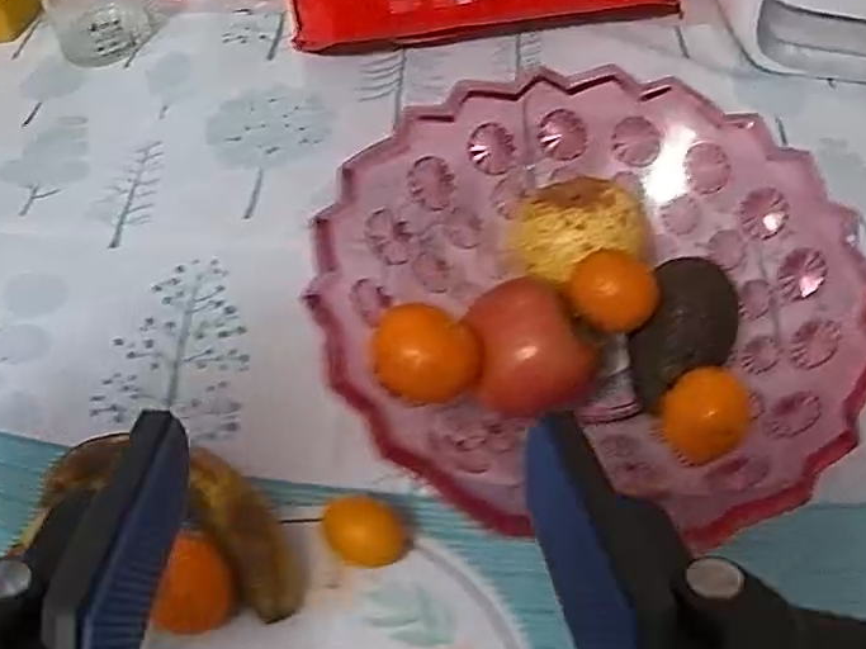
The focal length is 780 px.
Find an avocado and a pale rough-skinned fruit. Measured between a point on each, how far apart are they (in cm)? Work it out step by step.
Avocado: pixel (684, 330), depth ≈ 32.8 cm
Pale rough-skinned fruit: pixel (576, 222), depth ≈ 36.3 cm
Offset in the image plane ≈ 6.5 cm
Depth offset = 36.3 − 32.8 = 3.5 cm
Distance = √(offset in the image plane² + depth offset²) = √(6.5² + 3.5²) = 7.4 cm
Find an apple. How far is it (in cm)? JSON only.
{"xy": [531, 342], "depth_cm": 32.3}
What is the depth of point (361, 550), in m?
0.307
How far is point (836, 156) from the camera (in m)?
0.457
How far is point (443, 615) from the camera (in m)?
0.305
